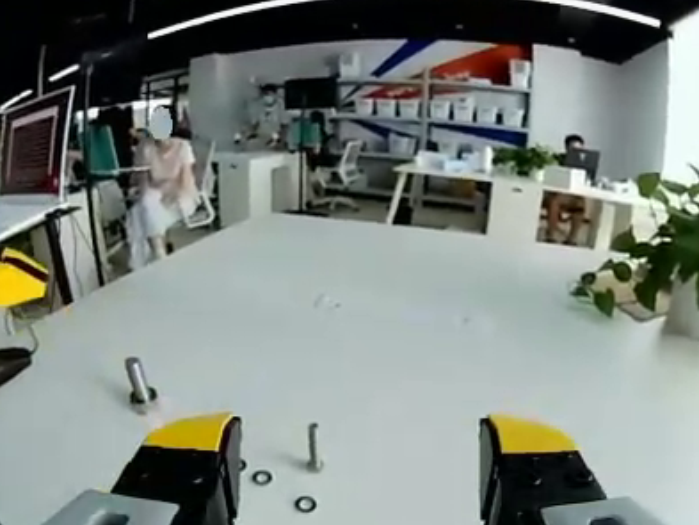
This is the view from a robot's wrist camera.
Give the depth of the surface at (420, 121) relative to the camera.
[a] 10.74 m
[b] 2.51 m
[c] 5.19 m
c

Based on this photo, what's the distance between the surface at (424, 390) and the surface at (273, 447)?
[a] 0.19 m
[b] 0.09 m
a

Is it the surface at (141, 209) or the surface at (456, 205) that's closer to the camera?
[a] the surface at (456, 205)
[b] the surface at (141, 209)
b

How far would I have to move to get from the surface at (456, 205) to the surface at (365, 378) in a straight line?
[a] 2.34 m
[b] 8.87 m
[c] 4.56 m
c

